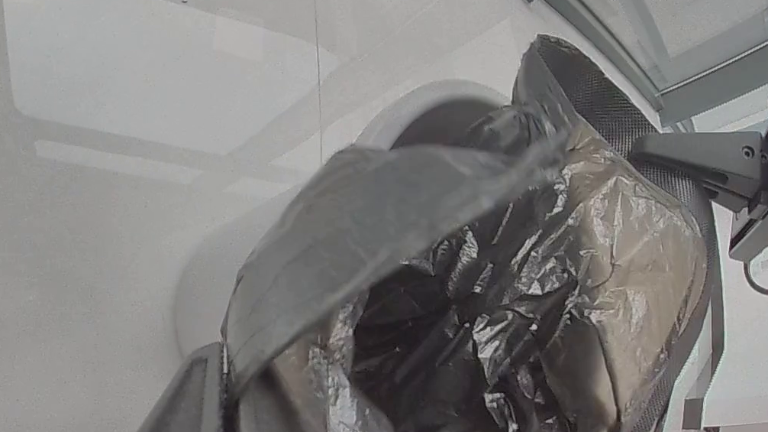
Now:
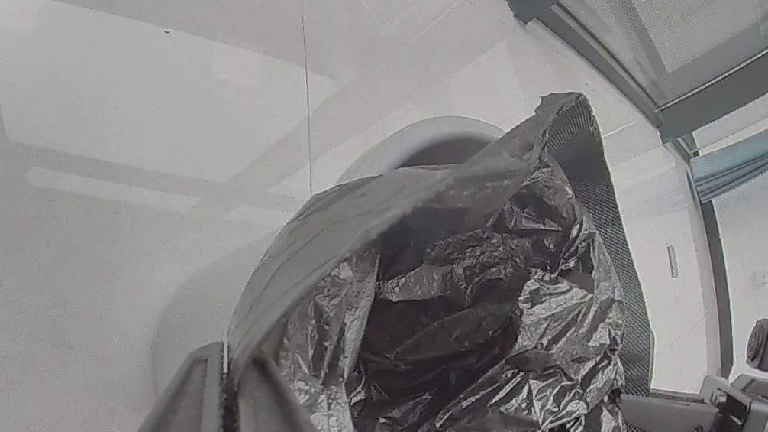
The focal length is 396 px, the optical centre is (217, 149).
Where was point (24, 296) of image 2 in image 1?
[36, 263]
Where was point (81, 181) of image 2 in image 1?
[90, 151]
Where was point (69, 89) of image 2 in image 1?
[77, 61]
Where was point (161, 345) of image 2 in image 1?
[169, 310]
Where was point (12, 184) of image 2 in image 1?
[23, 155]
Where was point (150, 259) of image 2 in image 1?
[158, 227]
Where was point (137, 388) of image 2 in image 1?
[146, 351]
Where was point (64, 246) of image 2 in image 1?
[74, 215]
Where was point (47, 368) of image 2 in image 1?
[59, 334]
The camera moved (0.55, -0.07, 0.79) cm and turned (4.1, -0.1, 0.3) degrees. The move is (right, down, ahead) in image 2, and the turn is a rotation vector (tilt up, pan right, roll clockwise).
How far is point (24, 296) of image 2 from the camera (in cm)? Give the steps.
In image 1: (36, 263)
Lens distortion: too large to triangulate
Estimated depth ≈ 26.5 cm
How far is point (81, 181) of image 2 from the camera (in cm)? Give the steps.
In image 1: (90, 151)
Lens distortion: small
With the camera's turn undone = (90, 151) rotated by (-4.1, 0.1, -0.3) degrees = (90, 180)
Shift in x = 90 − 81 = 9 px, too small to triangulate
Estimated depth ≈ 31.1 cm
